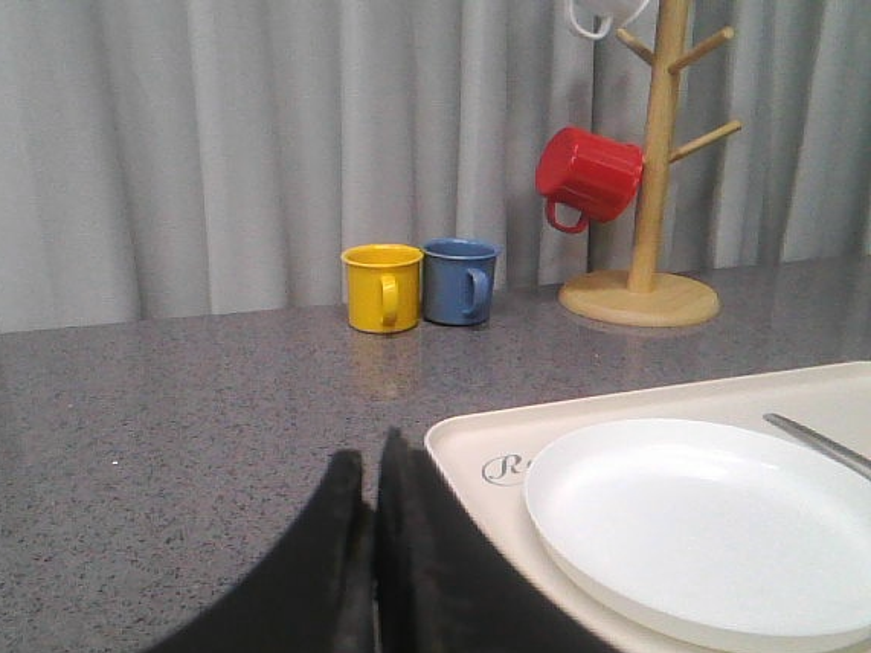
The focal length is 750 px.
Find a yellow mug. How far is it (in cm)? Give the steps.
Pixel: (380, 270)
Endpoints: (348, 288), (418, 288)
Apparent size = 418 - 348 = 70 px
Physical size ≈ 6.5 cm
Distance from the camera = focal length · physical size / apparent size = 750 · 6.5 / 70 = 69.6 cm
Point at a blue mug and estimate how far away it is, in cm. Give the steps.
Pixel: (459, 266)
Endpoints: (424, 281), (493, 281)
Apparent size = 493 - 424 = 69 px
Physical size ≈ 6.7 cm
Distance from the camera = focal length · physical size / apparent size = 750 · 6.7 / 69 = 72.8 cm
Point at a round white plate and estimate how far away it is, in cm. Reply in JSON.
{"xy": [720, 534], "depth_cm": 39.2}
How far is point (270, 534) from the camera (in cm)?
40.5
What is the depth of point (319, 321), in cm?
73.8
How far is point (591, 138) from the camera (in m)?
0.681
